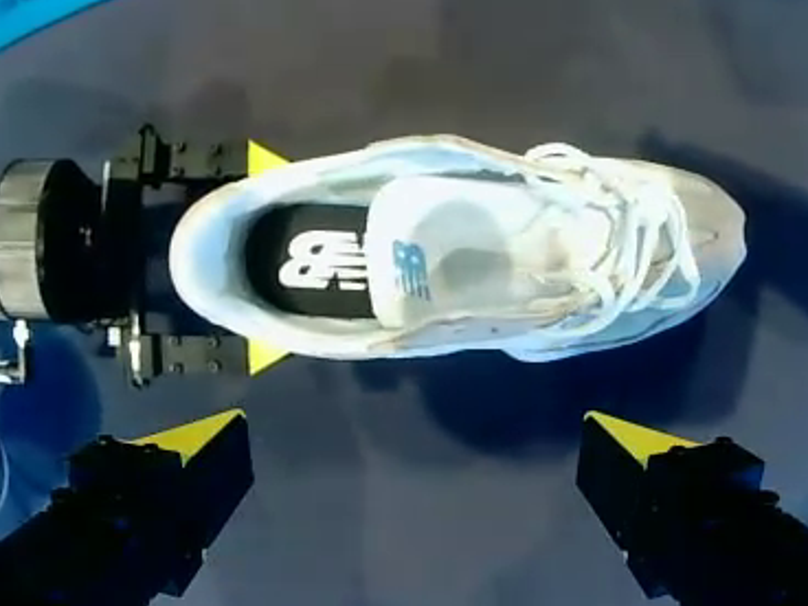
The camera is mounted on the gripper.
Operator: Moving leftward in the image from the black insole, is the gripper heading away from or toward the tongue?
Robot: Away from.
Operator: If a tool must reach the tongue from the side facing the black insole, is that right or left, from the camera's view?
Robot: Left.
